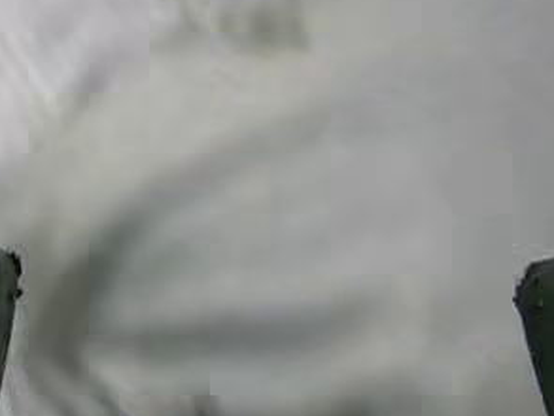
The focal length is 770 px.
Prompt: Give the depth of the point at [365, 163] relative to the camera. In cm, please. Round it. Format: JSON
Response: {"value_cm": 27}

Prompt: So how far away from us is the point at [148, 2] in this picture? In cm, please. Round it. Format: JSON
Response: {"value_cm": 64}

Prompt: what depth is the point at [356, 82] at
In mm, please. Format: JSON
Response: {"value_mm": 302}

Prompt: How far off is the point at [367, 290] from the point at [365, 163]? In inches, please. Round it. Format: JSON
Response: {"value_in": 2}

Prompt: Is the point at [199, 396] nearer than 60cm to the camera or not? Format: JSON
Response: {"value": true}

